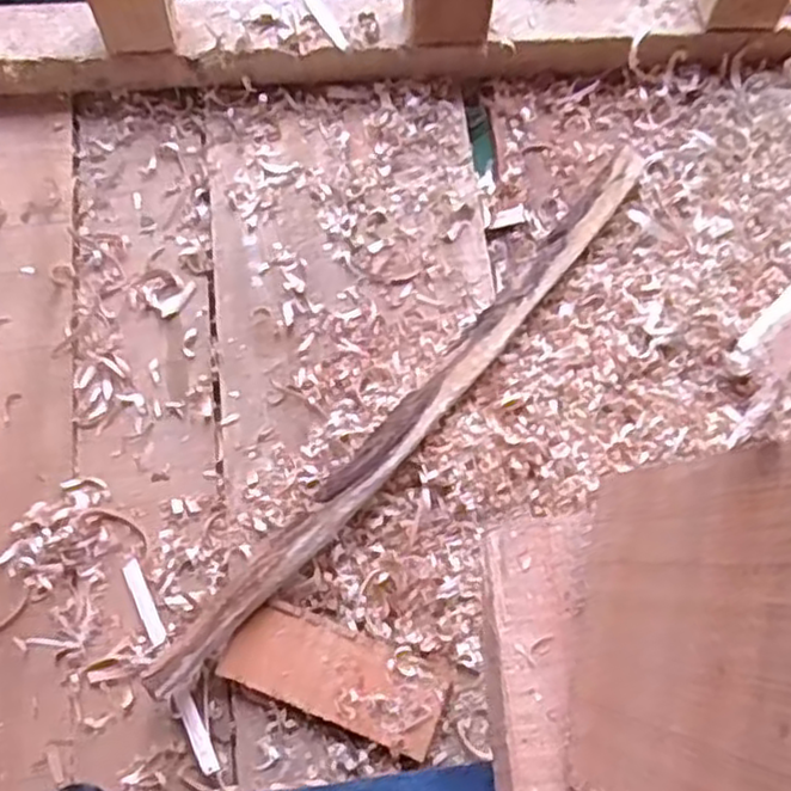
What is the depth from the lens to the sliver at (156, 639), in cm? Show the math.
Opposite edges: (128, 560), (215, 776)
Actual span across the line of sight ≈ 12.5 cm
Span in the image = √((215 − 128)² + (776 − 560)²) = 233 px
Focal length ≈ 840 px
Depth = focal length × actual span ÷ span in the image = 840 × 12.5 ÷ 233 = 45.1 cm
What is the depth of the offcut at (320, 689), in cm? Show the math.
Opposite edges: (233, 636), (440, 720)
Actual span across the line of sight ≈ 11.9 cm
Span in the image = √((440 − 233)² + (720 − 636)²) = 223 px
Depth = focal length × actual span ÷ span in the image = 840 × 11.9 ÷ 223 = 44.8 cm
